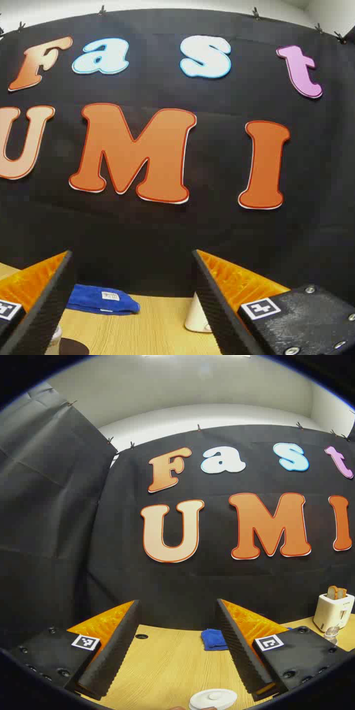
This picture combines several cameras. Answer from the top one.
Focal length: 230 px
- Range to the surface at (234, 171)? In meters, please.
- 0.596 m
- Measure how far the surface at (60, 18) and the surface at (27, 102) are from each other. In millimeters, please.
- 910 mm
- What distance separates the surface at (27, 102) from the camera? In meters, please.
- 0.635 m
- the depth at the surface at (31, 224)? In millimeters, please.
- 559 mm
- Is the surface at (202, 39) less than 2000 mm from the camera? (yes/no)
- Yes
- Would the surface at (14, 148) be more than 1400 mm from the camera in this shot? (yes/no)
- No
